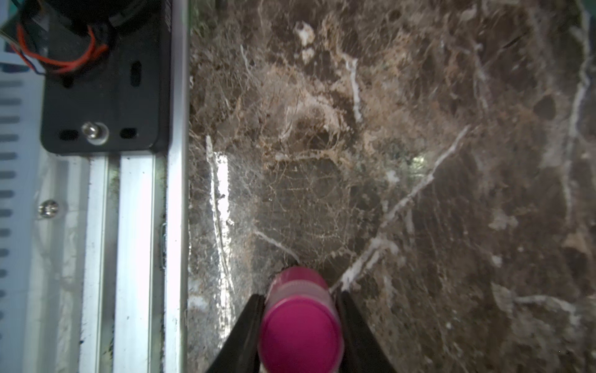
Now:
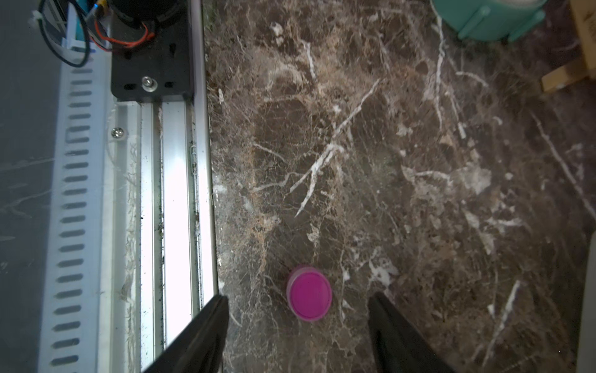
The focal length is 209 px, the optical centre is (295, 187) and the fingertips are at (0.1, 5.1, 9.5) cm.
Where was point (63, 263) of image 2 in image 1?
out of view
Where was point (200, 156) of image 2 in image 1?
[171, 248]
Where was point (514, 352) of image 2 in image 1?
out of view
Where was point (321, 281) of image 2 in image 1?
out of view
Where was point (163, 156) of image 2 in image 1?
[118, 241]
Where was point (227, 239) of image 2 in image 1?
out of view
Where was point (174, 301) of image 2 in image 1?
out of view
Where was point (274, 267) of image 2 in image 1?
out of view
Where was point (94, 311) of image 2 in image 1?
out of view
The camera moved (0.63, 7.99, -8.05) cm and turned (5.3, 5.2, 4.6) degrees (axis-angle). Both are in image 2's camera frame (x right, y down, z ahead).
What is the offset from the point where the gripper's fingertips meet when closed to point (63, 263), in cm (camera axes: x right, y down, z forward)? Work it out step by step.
Match in image 1: out of view, so can't triangulate
Depth by eye ~ 16.8 cm
Right of the camera ~ -18.8 cm
Down from the camera ~ 5.7 cm
Offset = (right, down, depth) - fingertips = (-18.8, 5.7, 16.8) - (0.1, 5.1, 9.5) = (-18.9, 0.6, 7.3) cm
Would the fingertips close on that exact spot? no
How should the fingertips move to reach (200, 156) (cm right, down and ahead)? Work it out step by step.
Match in image 1: (171, 248)
Lens distortion: small
Without the rotation = (171, 248) rotated by (-5.3, -5.2, -4.6) degrees = (145, 286)
Parallax in y = 286 - 156 = 130 px
Pixels from centre = 286 - 187 = 99 px
Depth = (focal length * move down - pixels from centre * move ahead) / parallax = (209 * 7.99 - 99 * (-8.05)) / 130 = (1669.91 - (-796.95)) / 130 = 2466.86 / 130 = 19.0 cm
Right of the camera ~ -8.7 cm
Down from the camera ~ -2.6 cm
Offset = (right, down, depth) - fingertips = (-8.7, -2.6, 19.0) - (0.1, 5.1, 9.5) = (-8.8, -7.7, 9.5) cm
Would the fingertips close on that exact spot? no
